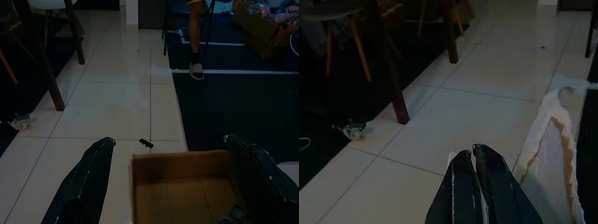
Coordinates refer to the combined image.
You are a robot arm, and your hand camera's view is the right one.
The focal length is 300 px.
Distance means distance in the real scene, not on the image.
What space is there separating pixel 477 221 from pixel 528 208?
1.4cm

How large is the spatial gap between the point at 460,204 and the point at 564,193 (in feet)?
0.15

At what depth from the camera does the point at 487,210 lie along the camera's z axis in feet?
0.24

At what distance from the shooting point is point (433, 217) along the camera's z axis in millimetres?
77

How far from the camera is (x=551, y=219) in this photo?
0.311 ft

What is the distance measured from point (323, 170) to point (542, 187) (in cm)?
124.4

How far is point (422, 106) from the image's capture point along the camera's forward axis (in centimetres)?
145.4

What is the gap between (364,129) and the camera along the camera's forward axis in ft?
4.52

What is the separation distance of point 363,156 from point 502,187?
1228 mm

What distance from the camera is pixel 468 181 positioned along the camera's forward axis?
82mm

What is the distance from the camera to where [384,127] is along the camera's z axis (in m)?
1.38

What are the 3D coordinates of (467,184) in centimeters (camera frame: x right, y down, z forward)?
(0.5, 1.9, 8.1)

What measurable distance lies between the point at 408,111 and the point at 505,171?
4.497 ft

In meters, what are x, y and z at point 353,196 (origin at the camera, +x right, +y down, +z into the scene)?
(-0.340, 0.303, 1.088)

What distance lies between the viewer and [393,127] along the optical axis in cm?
136.2

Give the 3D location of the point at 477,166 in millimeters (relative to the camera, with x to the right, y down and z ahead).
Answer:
(9, 17, 95)

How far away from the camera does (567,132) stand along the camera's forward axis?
0.13 m
